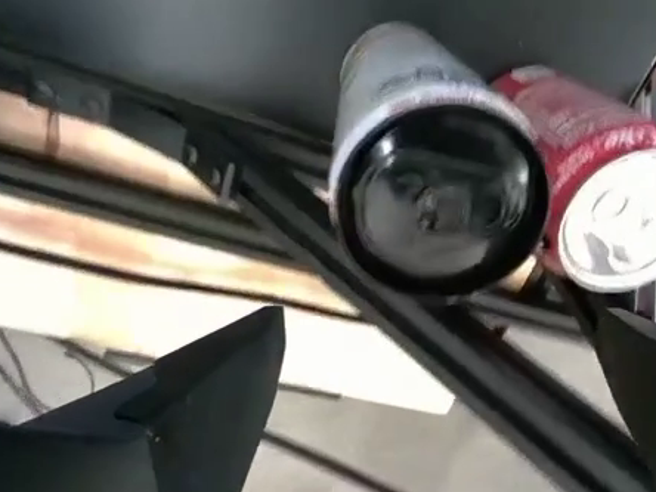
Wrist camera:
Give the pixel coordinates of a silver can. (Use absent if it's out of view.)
(435, 166)
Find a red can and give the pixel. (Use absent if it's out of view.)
(613, 195)
